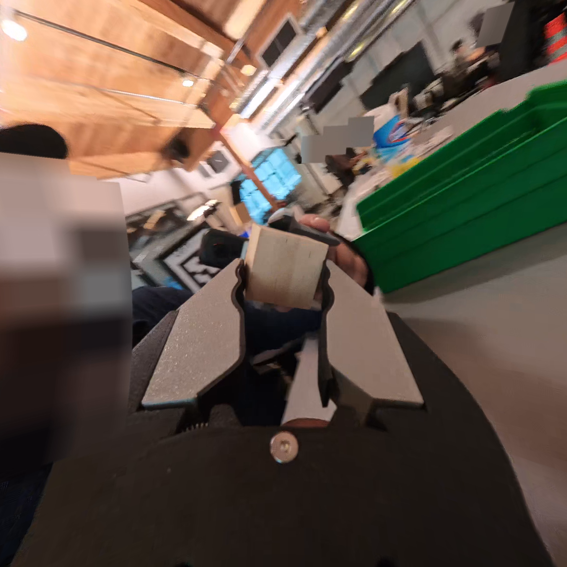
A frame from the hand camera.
Which of point 344,5 or the bin near 472,211 is the shorter distance from the camera?
=> bin near 472,211
Tell me if point 215,69 is farther away than point 391,335. Reply YES or NO.
=> YES
camera to point 2,99 distance pls
Answer in m. Just the number.
=> 2.11
Of the two, point 244,53 and point 425,121, which is closest to the camera?
=> point 425,121
Please compute the straight-line distance between point 2,99 and the bin near 472,211. Answer in m. Just the number.
=> 3.62
